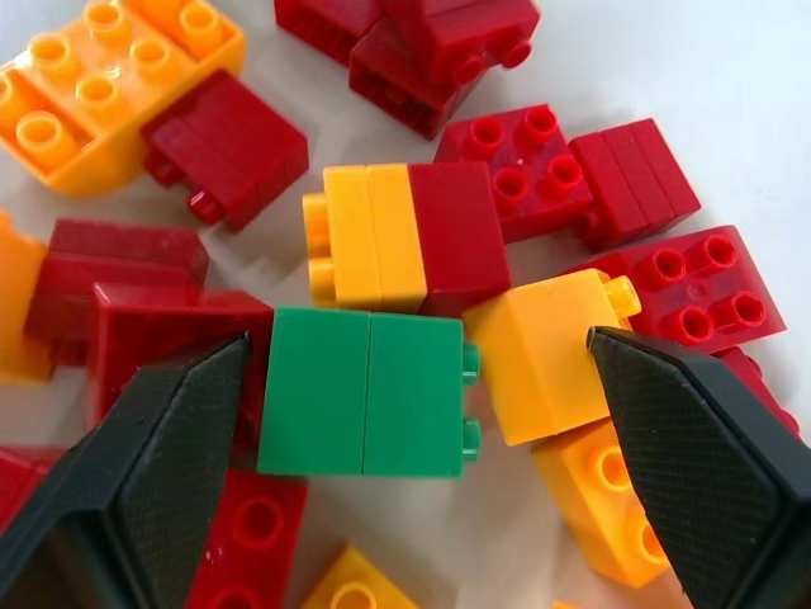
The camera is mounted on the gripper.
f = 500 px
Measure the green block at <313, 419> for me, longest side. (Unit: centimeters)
3.0
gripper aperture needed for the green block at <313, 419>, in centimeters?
1.8
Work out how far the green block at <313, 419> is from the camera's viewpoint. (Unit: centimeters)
9.2
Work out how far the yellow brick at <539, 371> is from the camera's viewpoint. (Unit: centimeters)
10.3
